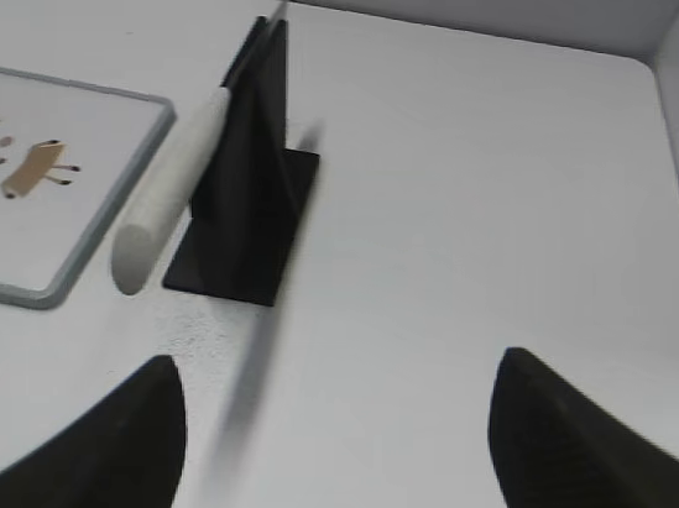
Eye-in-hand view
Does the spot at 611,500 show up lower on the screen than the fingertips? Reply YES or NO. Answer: YES
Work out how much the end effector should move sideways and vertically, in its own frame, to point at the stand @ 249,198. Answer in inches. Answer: left by 2.2 in and down by 1.9 in
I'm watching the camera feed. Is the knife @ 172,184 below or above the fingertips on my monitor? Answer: above
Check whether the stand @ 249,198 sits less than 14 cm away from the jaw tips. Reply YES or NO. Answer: NO
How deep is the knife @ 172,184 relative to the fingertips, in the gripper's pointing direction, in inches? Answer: 6.6 in
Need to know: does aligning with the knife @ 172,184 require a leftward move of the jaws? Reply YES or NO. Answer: YES
